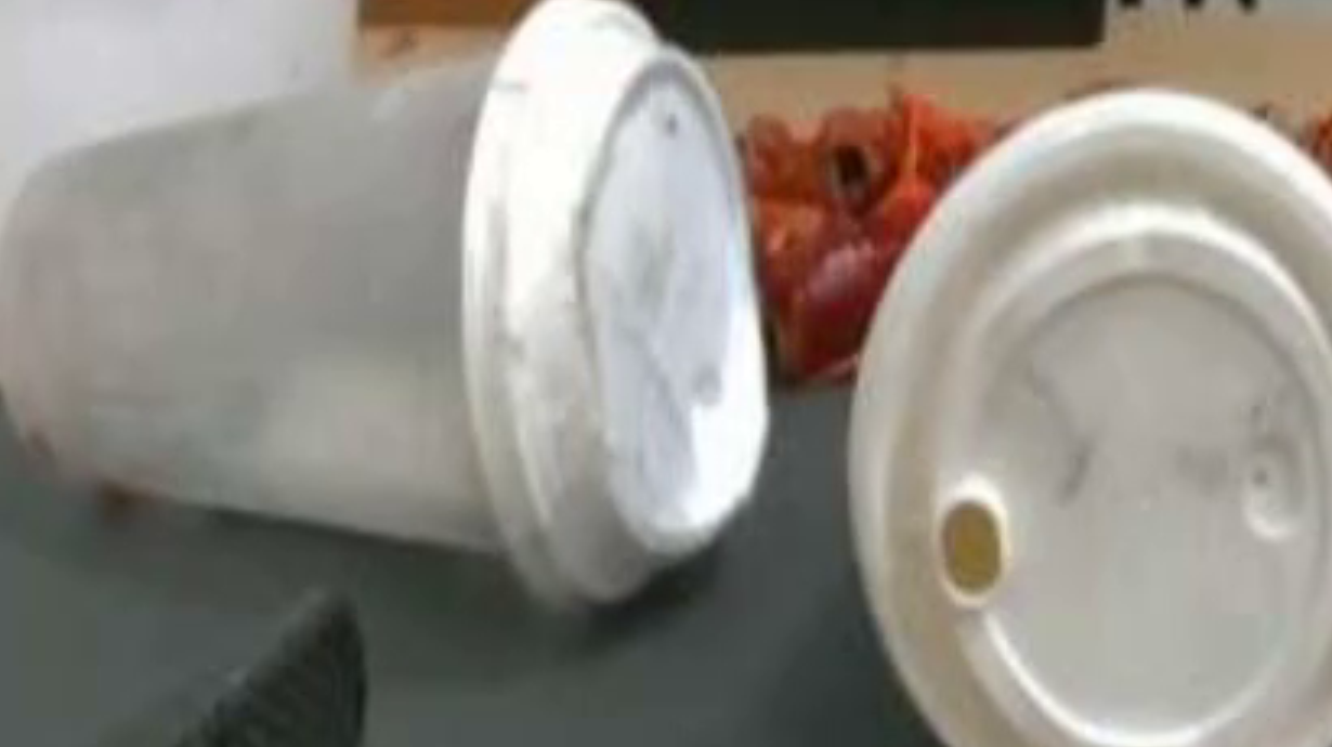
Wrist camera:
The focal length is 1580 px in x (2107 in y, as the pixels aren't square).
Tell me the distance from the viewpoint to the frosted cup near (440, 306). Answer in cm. Around 27.4 centimetres.
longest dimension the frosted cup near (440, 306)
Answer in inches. Around 6.1 inches.
